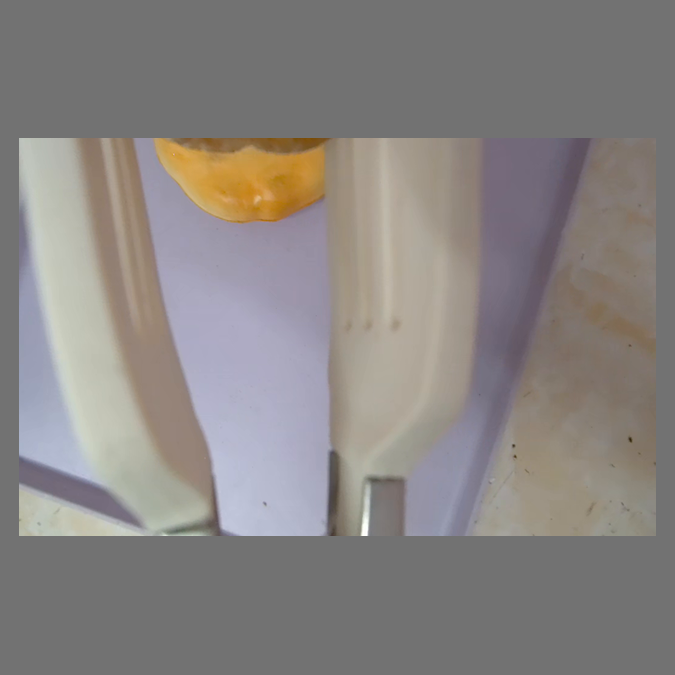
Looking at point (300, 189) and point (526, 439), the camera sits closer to point (300, 189).
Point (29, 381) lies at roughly eight inches from the camera.
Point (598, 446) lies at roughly nine inches from the camera.
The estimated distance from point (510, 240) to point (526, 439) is four inches.
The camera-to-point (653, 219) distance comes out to nine inches.
